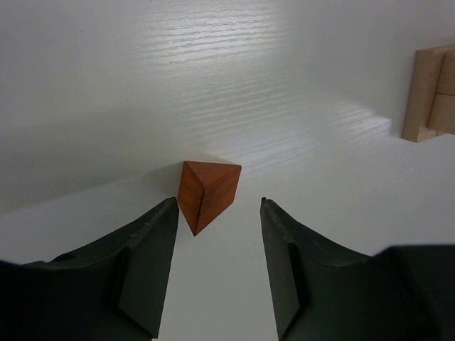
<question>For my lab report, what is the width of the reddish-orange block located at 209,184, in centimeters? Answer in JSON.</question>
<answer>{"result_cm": 3.7}</answer>
